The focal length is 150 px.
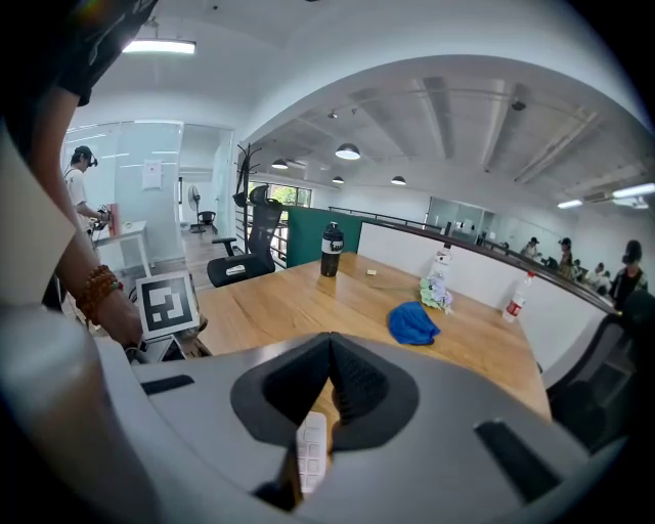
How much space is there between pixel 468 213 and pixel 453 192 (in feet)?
2.653

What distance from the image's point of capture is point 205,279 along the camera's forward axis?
1.838 meters

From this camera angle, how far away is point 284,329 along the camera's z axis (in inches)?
13.80

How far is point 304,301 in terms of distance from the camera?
464 mm

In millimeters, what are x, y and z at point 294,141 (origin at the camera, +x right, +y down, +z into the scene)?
(-1199, -3979, 4381)

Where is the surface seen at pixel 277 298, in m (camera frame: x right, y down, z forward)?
(-0.162, 0.119, 0.459)

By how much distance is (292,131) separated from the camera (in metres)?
3.752

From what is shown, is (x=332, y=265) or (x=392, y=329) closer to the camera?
(x=392, y=329)

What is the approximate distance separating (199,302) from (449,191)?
6127 millimetres

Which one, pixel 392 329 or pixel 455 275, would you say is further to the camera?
pixel 455 275

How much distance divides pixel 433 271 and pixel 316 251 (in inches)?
32.05

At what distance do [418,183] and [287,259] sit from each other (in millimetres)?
5456

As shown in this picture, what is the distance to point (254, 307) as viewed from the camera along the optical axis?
401mm

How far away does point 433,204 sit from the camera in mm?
4553

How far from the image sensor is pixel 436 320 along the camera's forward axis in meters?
0.421

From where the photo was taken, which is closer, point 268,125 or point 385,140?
point 268,125

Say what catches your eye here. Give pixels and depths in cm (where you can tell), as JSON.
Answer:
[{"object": "calculator", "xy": [311, 451]}, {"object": "dark bottle", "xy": [332, 251], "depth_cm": 57.8}]

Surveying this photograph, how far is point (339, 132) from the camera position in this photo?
12.242 feet
